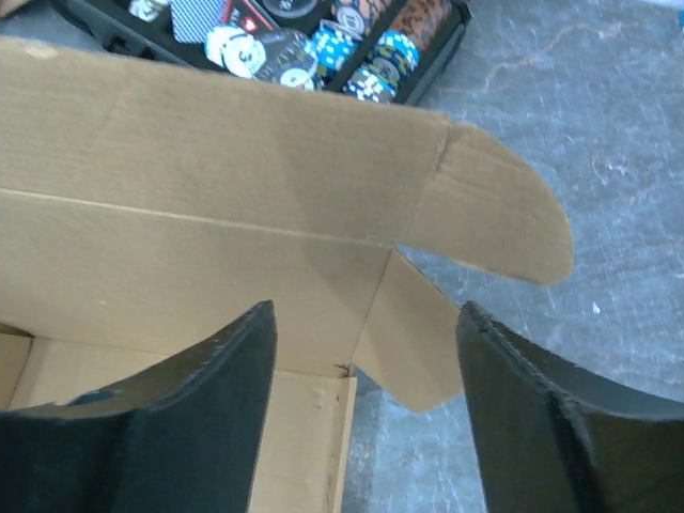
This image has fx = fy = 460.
1. How far is the point at (326,201) away from the point at (470,183) in m? No need to be exact.
0.04 metres
2. Depth of the point at (366,493) from the viewer in m? No need to be exact.
0.36 metres
3. Need depth of the point at (239,406) from the camera. In m, please. No need to be exact.
0.11 metres
4. Is the gap between the camera and the point at (470,183) smaller than 0.06 metres?
no
5. Measure the straight-line distance from the point at (124,382) to the point at (366,493). In m, please. No need to be exact.
0.32 metres
